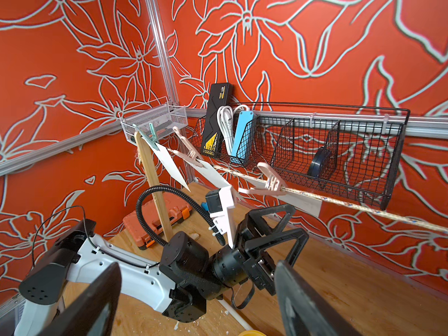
Operator: Could you work out how far sideways the hand has to go to line up with the pink clothespin @ (278, 181)?
Robot: 9 centimetres to the right.
Operator: The pink clothespin @ (278, 181) — how far ahead of the fingertips along the approach axis?
Robot: Around 12 centimetres.
